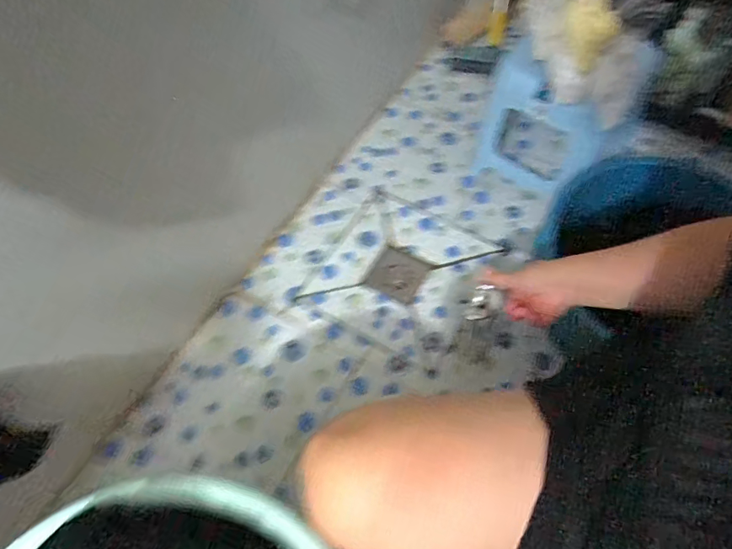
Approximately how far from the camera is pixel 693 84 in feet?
3.004

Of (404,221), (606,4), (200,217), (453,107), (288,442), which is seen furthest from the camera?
(453,107)

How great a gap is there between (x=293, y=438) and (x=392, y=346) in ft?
0.743

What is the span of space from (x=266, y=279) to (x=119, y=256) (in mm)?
248

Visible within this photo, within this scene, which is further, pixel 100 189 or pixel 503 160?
pixel 503 160

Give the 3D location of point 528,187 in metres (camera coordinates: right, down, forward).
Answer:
(0.337, -0.180, 0.958)

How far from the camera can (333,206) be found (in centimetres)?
102.4

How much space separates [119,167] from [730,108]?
1174mm

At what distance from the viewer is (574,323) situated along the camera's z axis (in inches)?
20.12

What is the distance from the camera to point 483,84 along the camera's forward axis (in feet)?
3.623

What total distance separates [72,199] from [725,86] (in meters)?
1.210

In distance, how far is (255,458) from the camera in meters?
0.779

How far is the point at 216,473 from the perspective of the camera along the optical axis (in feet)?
2.513

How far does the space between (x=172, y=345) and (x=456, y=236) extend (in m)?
0.578

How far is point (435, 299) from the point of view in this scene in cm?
89.7

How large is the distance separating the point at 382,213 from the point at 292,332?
30.8cm

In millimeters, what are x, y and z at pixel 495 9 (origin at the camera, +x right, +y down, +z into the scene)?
(297, -604, 1063)

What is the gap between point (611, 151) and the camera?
102.7 cm

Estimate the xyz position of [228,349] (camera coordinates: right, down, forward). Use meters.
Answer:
(-0.248, 0.136, 0.883)

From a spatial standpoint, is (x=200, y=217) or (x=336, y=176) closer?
(x=200, y=217)

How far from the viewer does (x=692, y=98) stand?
933 mm

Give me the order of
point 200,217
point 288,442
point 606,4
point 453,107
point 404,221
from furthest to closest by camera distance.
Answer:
point 453,107 > point 404,221 > point 200,217 > point 288,442 > point 606,4
